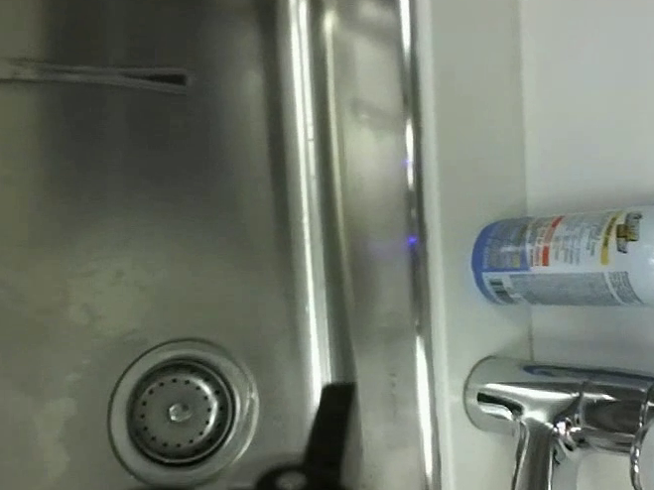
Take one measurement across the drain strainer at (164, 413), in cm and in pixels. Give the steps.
Physical size: about 11.3 cm
Edge pixels: (109, 413), (256, 413)
Size in pixels = 256 - 109 = 147 px
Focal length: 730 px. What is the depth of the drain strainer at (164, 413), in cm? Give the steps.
Depth = focal length * physical size / size in pixels = 730 * 11.3 / 147 = 56.1 cm
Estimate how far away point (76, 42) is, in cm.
52.3
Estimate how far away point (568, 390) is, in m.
0.487
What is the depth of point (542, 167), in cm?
56.8
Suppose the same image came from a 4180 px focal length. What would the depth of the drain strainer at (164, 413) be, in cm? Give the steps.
Depth = focal length * physical size / size in pixels = 4180 * 11.3 / 147 = 321.3 cm
